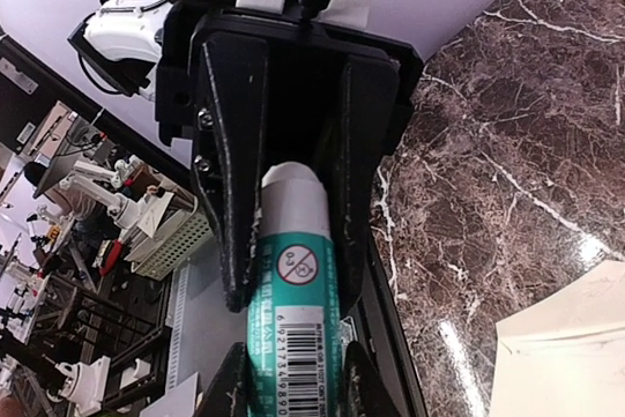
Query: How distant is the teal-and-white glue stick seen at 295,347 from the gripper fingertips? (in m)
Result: 0.018 m.
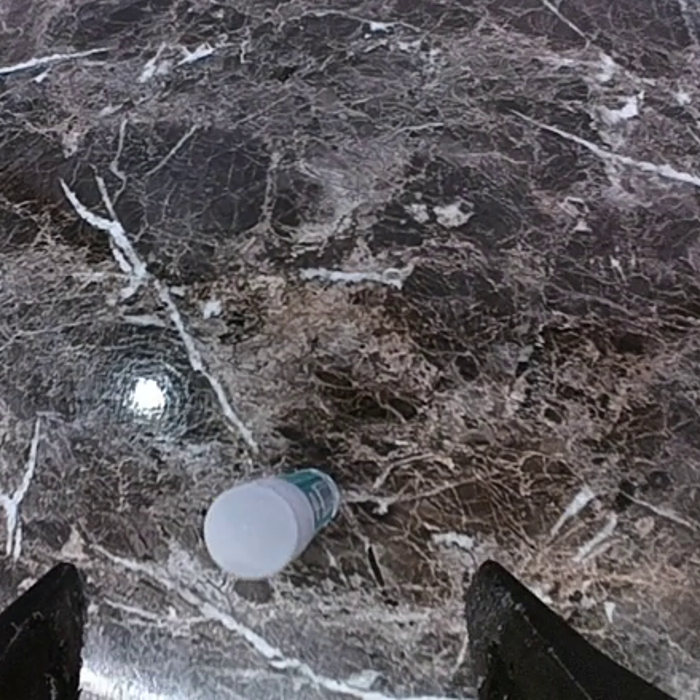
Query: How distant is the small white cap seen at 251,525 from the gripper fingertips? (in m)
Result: 0.029 m.
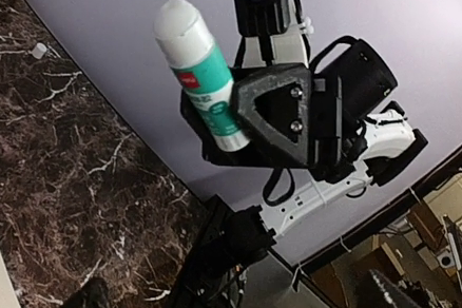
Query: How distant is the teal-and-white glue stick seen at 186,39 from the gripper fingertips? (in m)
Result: 0.097 m.
